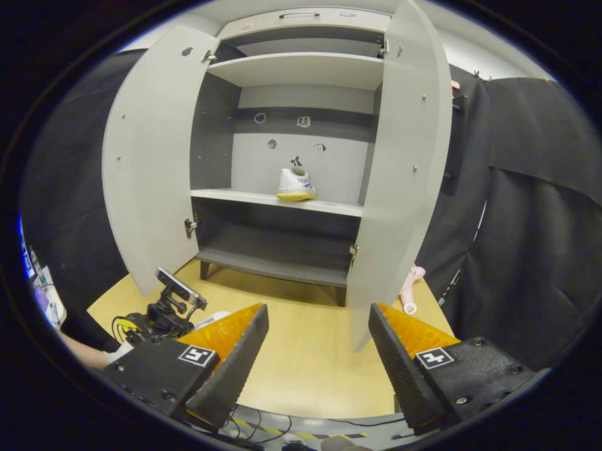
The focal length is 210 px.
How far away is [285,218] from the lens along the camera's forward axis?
2.432 feet

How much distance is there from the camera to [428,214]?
183mm

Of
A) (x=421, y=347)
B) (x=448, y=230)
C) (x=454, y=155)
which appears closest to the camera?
(x=421, y=347)

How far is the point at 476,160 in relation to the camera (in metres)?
0.678

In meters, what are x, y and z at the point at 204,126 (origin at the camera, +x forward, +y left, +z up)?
(0.474, 0.291, 0.327)

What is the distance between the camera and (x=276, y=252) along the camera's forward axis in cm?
59.2

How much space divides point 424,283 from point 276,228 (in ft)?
2.216

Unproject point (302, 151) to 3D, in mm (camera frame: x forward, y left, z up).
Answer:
(672, -1, 300)

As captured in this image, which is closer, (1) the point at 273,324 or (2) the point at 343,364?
(2) the point at 343,364

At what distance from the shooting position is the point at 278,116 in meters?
0.626

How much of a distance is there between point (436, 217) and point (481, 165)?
43.2 centimetres

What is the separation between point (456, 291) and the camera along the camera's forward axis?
3.086 ft

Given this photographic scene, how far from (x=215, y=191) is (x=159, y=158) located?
7.45 inches

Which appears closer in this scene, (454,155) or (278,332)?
(278,332)

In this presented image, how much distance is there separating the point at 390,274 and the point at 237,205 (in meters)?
0.643

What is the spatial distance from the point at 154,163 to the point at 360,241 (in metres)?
0.506

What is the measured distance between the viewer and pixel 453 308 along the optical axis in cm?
93.0

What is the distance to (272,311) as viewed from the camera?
513 mm

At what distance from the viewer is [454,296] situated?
944 mm

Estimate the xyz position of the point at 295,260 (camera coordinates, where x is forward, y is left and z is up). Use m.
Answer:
(0.554, 0.018, -0.112)

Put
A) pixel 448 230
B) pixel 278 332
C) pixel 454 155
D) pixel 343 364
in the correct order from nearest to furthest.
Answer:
pixel 343 364 → pixel 278 332 → pixel 454 155 → pixel 448 230

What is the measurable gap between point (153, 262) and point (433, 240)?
1.196 m

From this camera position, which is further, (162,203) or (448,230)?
(448,230)
